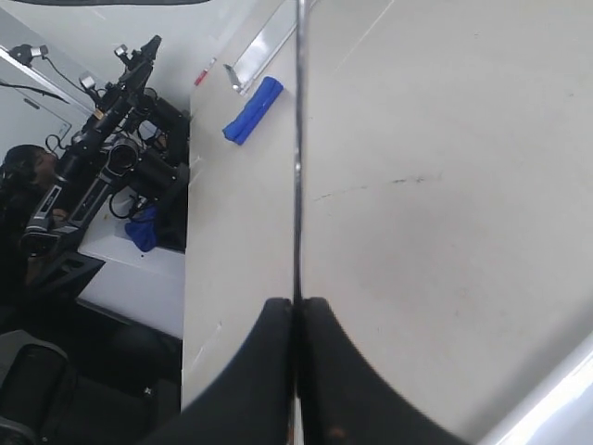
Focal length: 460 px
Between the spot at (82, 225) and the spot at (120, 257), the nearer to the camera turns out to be the spot at (82, 225).
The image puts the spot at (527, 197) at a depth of 30.4 cm.
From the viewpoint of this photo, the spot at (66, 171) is 101.3 cm away.
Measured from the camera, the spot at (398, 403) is 7.2 cm away.
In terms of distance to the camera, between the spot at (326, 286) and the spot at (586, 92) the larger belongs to the spot at (326, 286).
